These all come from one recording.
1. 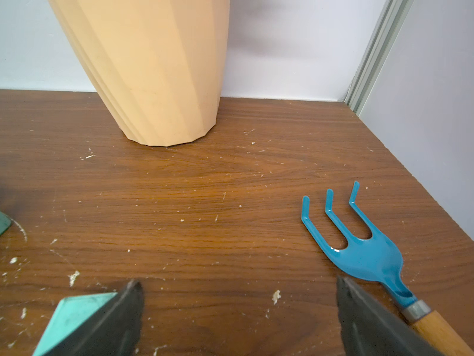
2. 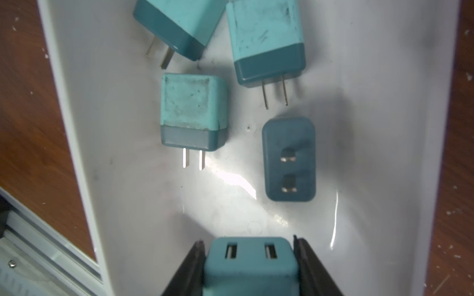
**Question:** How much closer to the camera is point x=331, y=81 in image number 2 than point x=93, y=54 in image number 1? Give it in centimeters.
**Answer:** 6.3

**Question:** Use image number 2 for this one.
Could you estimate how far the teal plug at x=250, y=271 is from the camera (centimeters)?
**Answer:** 7.0

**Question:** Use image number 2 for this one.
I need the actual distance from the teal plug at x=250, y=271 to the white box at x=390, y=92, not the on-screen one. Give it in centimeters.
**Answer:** 12.9

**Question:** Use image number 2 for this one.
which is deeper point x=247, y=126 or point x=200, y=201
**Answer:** point x=200, y=201

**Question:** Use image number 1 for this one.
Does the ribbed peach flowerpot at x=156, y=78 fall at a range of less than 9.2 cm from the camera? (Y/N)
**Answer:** N.

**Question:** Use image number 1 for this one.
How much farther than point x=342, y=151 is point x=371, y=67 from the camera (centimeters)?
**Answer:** 11.0

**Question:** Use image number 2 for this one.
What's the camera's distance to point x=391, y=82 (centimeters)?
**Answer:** 11.9

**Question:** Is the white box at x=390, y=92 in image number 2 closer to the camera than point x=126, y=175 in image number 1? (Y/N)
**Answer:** Y.

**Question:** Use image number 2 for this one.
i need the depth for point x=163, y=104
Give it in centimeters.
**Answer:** 12.1

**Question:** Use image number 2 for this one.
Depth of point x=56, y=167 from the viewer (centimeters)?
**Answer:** 20.0

